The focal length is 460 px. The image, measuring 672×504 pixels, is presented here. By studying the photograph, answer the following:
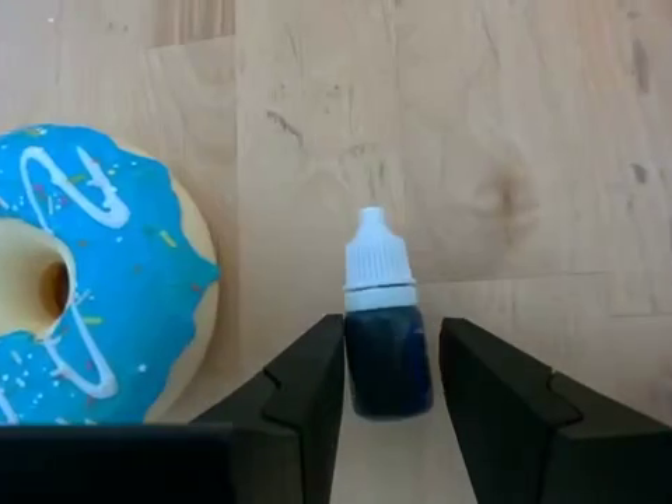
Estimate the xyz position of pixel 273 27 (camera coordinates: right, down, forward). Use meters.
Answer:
(-0.018, -0.065, 0.132)

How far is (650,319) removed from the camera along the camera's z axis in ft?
0.338

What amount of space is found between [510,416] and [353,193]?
7.1 cm

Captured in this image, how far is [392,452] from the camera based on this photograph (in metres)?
0.112

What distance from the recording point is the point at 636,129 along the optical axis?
0.108m

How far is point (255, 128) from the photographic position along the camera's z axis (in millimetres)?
130

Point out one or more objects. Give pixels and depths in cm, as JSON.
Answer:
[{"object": "blue-iced sprinkled donut", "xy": [44, 273], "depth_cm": 11.6}, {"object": "small dark-blue dropper bottle", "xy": [385, 343], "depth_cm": 9.7}]

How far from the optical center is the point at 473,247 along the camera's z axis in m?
0.113

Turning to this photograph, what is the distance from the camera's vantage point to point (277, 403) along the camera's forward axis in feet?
0.208

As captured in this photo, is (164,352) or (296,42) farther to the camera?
(296,42)

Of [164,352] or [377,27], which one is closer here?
[164,352]

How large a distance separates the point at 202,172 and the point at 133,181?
0.097 ft

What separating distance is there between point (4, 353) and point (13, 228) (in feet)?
0.094

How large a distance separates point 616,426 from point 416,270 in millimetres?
64

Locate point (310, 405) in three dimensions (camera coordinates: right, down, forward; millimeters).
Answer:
(-4, 21, 63)

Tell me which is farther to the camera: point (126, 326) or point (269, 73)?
point (269, 73)

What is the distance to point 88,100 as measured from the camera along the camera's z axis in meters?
0.144

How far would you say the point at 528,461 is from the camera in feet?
0.206
